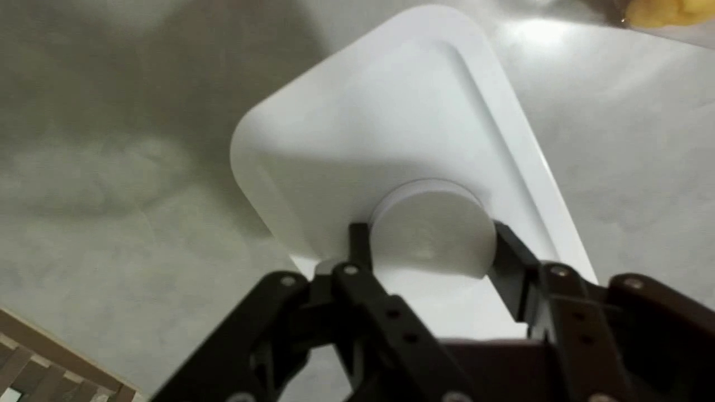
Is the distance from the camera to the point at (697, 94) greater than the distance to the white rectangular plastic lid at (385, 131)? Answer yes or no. Yes.
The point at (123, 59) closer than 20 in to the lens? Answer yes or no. Yes.
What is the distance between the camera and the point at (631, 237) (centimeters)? Estimated at 35.2 cm.
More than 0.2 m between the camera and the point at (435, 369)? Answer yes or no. No.
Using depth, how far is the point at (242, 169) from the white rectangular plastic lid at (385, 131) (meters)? Close to 0.057 m.
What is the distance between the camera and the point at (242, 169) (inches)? I'd estimate 6.2 in.
